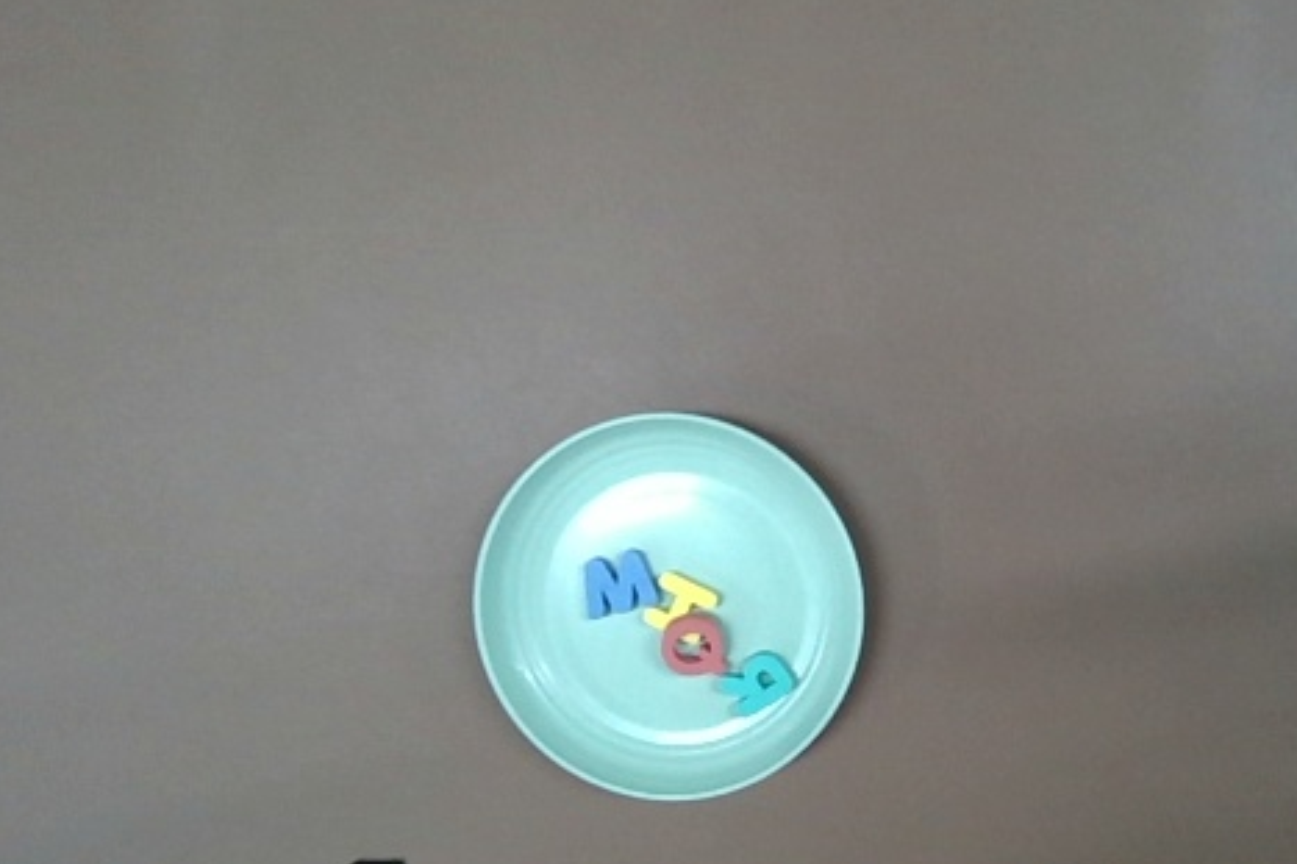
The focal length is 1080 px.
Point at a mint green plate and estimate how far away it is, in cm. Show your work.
Pixel: (687, 490)
Edges: (476, 607), (862, 607)
Apparent span = 862 − 476 = 386 px
True span ≈ 19.8 cm
Distance = focal length × true span ÷ apparent span = 1080 × 19.8 ÷ 386 = 55.4 cm
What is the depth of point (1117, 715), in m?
0.563
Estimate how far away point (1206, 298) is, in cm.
54.0
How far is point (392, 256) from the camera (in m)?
0.565
